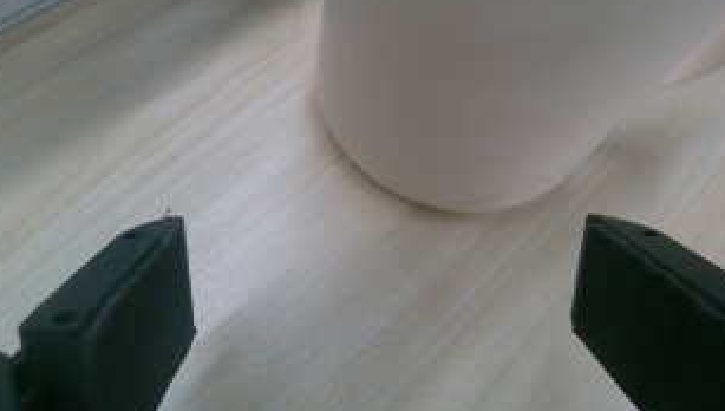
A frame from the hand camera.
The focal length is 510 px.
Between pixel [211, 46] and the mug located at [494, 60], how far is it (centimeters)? approximately 10.4 cm
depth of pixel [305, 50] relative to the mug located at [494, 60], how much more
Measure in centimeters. approximately 7.6 cm
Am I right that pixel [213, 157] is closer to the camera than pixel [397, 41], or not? no
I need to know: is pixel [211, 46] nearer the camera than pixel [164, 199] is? no
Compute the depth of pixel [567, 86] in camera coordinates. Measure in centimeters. approximately 9.7 cm
